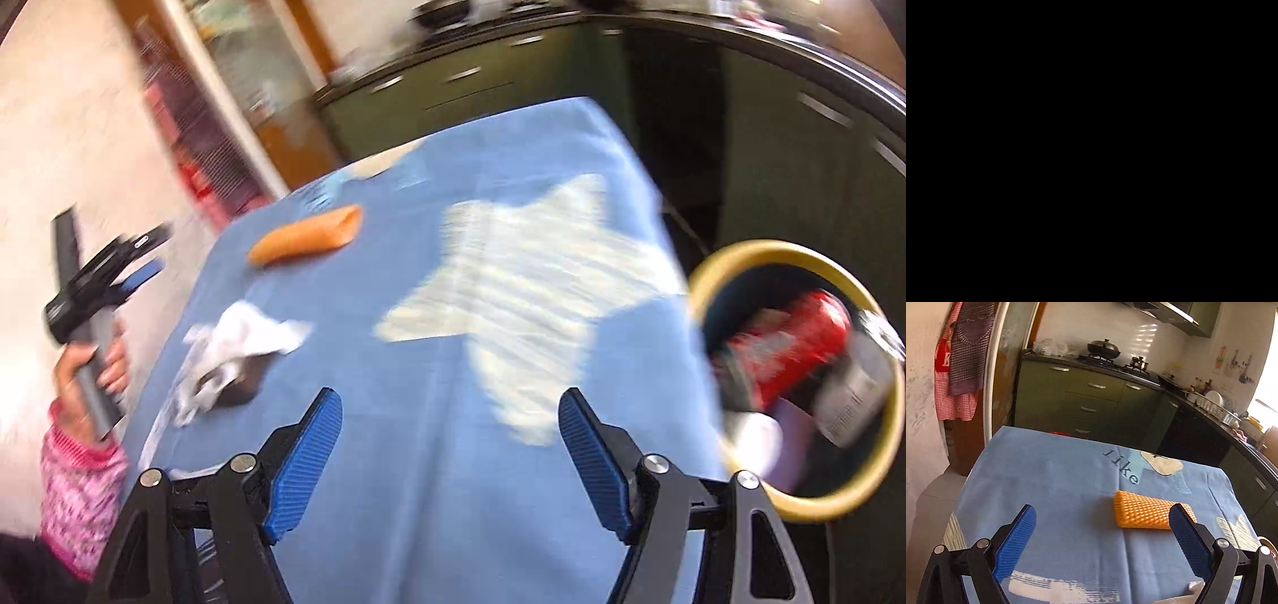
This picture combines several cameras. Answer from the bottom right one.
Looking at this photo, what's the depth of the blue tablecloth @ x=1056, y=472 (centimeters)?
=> 27.5 centimeters
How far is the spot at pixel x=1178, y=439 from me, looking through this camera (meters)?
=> 1.274 meters
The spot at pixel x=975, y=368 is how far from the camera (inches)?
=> 24.1 inches
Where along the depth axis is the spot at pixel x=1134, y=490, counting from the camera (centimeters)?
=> 30.1 centimeters
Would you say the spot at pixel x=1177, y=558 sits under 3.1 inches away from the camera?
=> Nope
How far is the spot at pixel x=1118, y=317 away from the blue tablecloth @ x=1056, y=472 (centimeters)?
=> 192.5 centimeters
